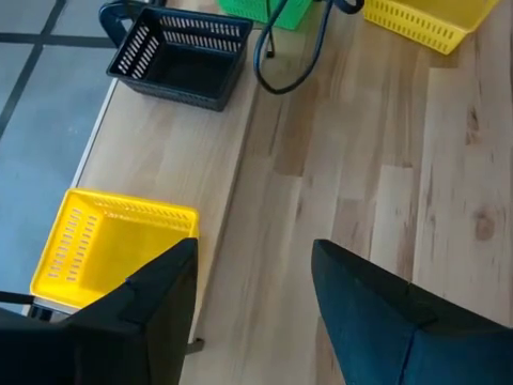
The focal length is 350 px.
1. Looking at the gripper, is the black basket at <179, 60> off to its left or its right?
Left.
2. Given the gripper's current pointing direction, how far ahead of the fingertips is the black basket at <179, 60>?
43 cm.
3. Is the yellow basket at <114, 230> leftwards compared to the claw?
Yes.
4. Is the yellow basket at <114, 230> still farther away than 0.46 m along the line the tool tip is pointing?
No.
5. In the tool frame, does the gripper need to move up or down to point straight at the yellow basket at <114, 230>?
Down.
